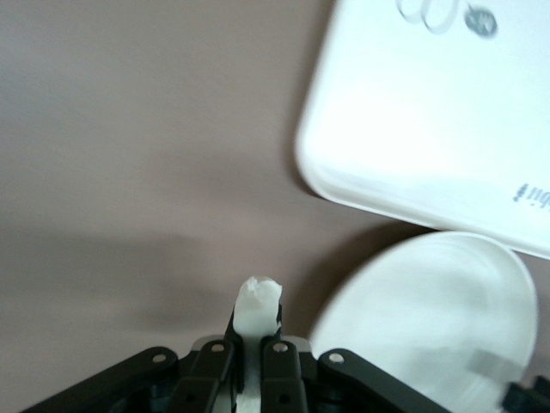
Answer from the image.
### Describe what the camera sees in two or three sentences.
A black gripper reaches in from the bottom of the view, with a whitish object between its jaws. To the right are a round white dish and a white rounded-corner object with some printed markings, partly cut off by the edge of the picture. The rest of the view is a plain, empty surface with soft shadows.

### What is the Euclidean distance between the tray located at x=429, y=103 and the point located at x=258, y=306?
distance from the tray located at x=429, y=103 to the point located at x=258, y=306 is roughly 0.178 m

### Work out which of the point located at x=258, y=306 and the plate located at x=438, y=319 is closer to the camera.
Comparing the point located at x=258, y=306 and the plate located at x=438, y=319, the smaller distance from the camera belongs to the point located at x=258, y=306.

### What's the distance to the tray located at x=429, y=103 from the camera position?
In this image, the depth of the tray located at x=429, y=103 is roughly 0.218 m.

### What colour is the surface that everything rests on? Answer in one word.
Brown

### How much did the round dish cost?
Can't tell from the photo.

